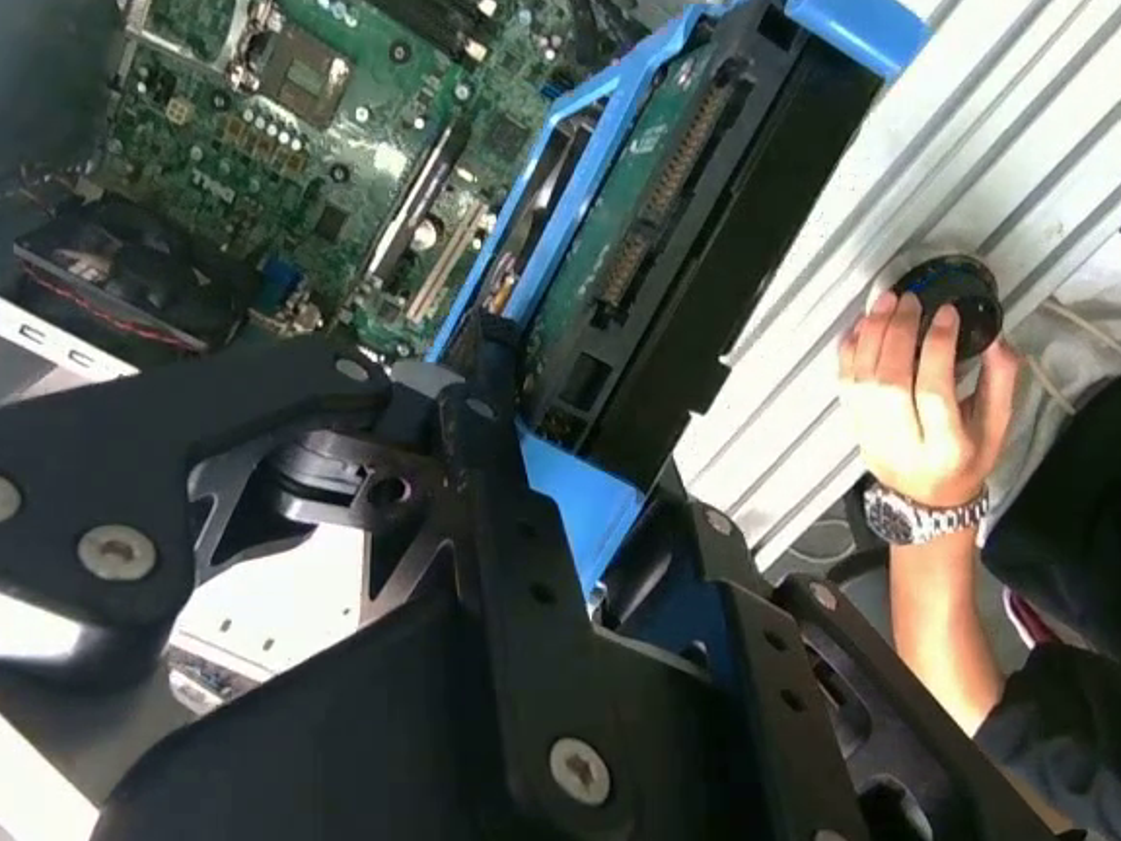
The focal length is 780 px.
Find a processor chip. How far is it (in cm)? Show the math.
Location: (306, 78)
Endpoints: (271, 56), (341, 98)
Size in pixels = √((341 − 271)² + (98 − 56)²) = 82 px
Actual size ≈ 4.2 cm
Distance = focal length × actual size ÷ size in pixels = 780 × 4.2 ÷ 82 = 40.0 cm
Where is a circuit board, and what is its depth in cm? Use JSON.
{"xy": [292, 172], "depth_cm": 44.4}
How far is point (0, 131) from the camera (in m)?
0.352
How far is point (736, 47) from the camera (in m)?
0.114
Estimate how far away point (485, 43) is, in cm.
39.6
